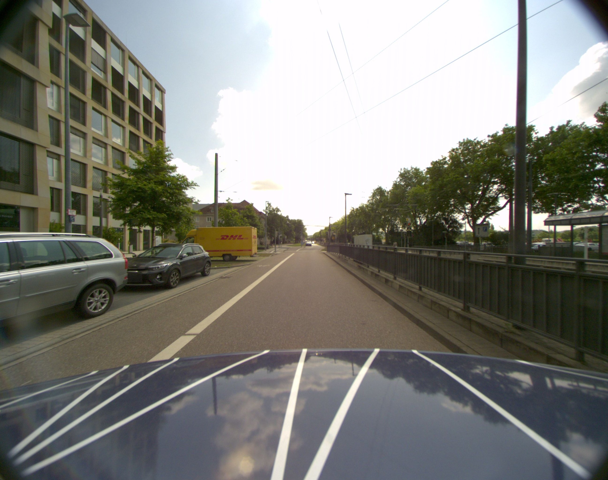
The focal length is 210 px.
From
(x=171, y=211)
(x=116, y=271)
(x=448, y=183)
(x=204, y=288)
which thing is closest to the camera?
(x=116, y=271)

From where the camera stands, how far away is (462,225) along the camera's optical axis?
40.0 m

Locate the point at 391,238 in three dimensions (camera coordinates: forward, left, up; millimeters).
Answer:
(66952, -27146, 1206)

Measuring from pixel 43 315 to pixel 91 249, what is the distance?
1522mm

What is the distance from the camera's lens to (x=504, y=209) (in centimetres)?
3164

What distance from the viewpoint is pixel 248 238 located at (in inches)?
676

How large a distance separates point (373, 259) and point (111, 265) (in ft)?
26.0

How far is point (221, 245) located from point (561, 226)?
905 inches

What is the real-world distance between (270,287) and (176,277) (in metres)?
3.33

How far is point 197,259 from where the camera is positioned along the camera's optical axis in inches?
363

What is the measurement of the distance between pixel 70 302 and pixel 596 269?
1883cm

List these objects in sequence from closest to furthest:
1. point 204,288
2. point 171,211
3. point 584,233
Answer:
point 204,288 → point 171,211 → point 584,233

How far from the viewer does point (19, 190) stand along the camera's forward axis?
38.9 feet

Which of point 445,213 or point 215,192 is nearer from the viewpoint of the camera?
point 215,192

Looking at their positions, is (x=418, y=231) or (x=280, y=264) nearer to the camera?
(x=280, y=264)

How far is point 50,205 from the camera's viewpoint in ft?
42.8

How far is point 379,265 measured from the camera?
767 centimetres

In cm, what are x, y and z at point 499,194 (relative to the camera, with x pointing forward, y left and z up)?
(3028, -2761, 674)

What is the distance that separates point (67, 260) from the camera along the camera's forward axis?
13.7 feet

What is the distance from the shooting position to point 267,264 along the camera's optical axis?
1583 centimetres

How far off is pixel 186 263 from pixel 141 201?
641 centimetres

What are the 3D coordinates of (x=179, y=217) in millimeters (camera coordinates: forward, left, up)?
(12673, 7489, 1473)
